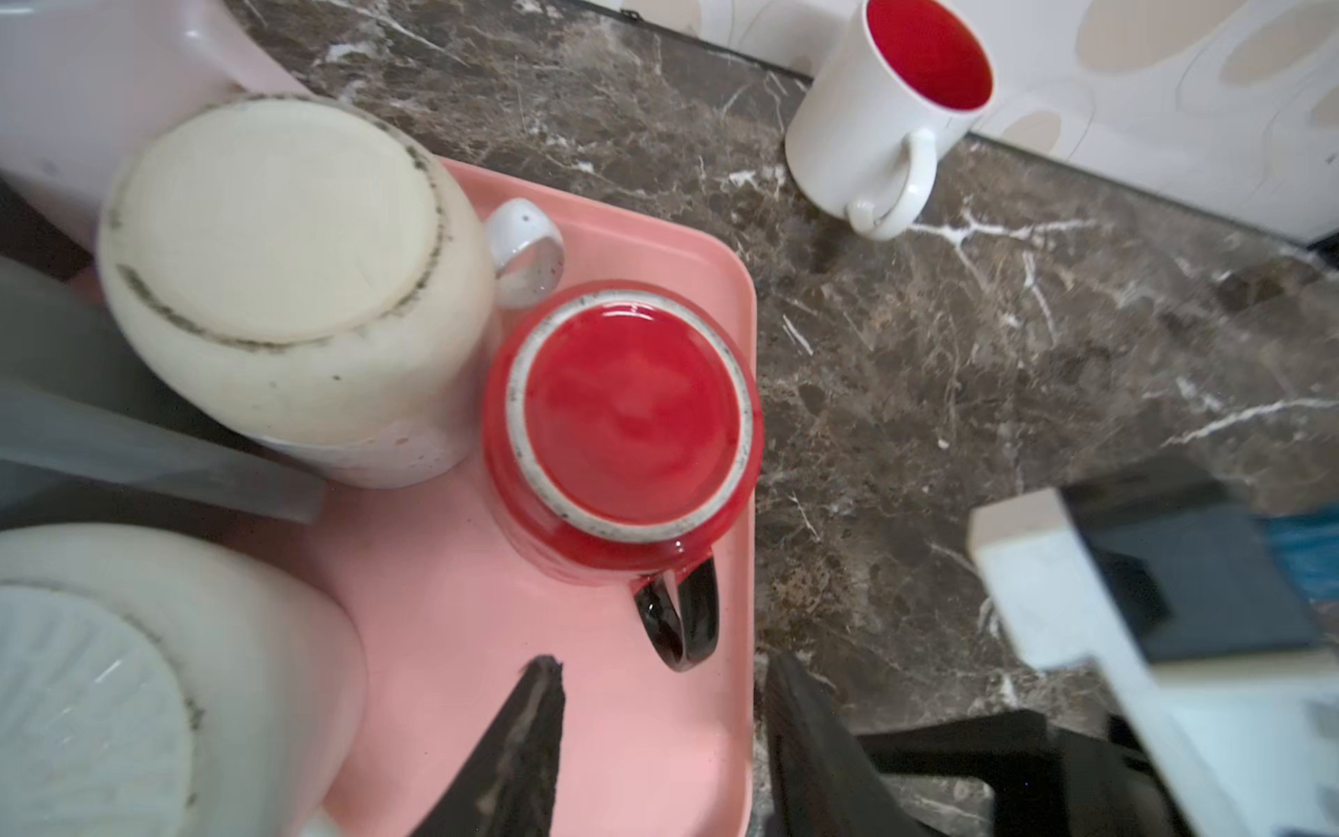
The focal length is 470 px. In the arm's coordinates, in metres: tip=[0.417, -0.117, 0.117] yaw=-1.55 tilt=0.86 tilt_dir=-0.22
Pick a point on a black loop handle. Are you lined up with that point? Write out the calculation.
Black loop handle: at (681, 616)
Spot straight below the gripper: (590, 649)
Error right in the picture ≈ 0.021 m
Error up in the picture ≈ 0.013 m
Picture right, in the arm's axes = (cos(yaw), sin(yaw)) = (cos(-1.55), sin(-1.55)) = (0.021, -1.000)
Picture up, in the arm's axes = (-sin(yaw), cos(yaw)) = (1.000, 0.021)
Move = error right × picture right + error up × picture up = 0.021 × (0.021, -1.000) + 0.013 × (1.000, 0.021) = (0.013, -0.021) m
Goal = tip + move = (0.417, -0.117) + (0.013, -0.021) = (0.430, -0.138) m
Distance to move = √(0.013² + (-0.021)²) = 0.025 m
Lined up (within 0.02 m)? 0.025 ≥ 0.02, so no
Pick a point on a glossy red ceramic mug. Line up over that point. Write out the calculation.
Glossy red ceramic mug: at (630, 413)
Spot straight below the gripper: (590, 649)
Error right in the picture ≈ -0.004 m
Error up in the picture ≈ 0.062 m
Picture right, in the arm's axes = (cos(yaw), sin(yaw)) = (cos(-1.55), sin(-1.55)) = (0.021, -1.000)
Picture up, in the arm's axes = (-sin(yaw), cos(yaw)) = (1.000, 0.021)
Move = error right × picture right + error up × picture up = -0.004 × (0.021, -1.000) + 0.062 × (1.000, 0.021) = (0.062, 0.005) m
Goal = tip + move = (0.417, -0.117) + (0.062, 0.005) = (0.479, -0.112) m
Distance to move = √(0.062² + 0.005²) = 0.062 m
Already lined up (within 0.02 m)? 0.062 ≥ 0.02, so no
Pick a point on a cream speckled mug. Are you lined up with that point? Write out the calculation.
Cream speckled mug: at (283, 239)
Spot straight below the gripper: (590, 649)
Error right in the picture ≈ -0.088 m
Error up in the picture ≈ 0.090 m
Picture right, in the arm's axes = (cos(yaw), sin(yaw)) = (cos(-1.55), sin(-1.55)) = (0.021, -1.000)
Picture up, in the arm's axes = (-sin(yaw), cos(yaw)) = (1.000, 0.021)
Move = error right × picture right + error up × picture up = -0.088 × (0.021, -1.000) + 0.090 × (1.000, 0.021) = (0.088, 0.090) m
Goal = tip + move = (0.417, -0.117) + (0.088, 0.090) = (0.505, -0.027) m
Distance to move = √(0.088² + 0.090²) = 0.126 m
Lined up (within 0.02 m)? 0.126 ≥ 0.02, so no
